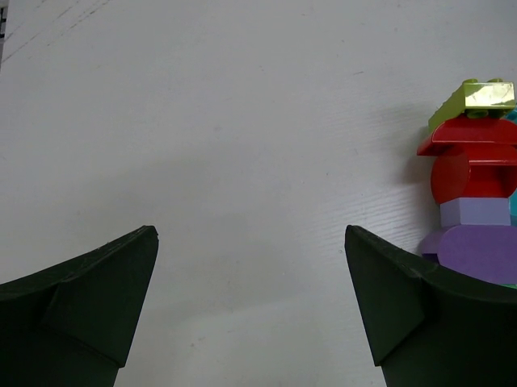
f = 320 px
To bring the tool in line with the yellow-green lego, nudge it right.
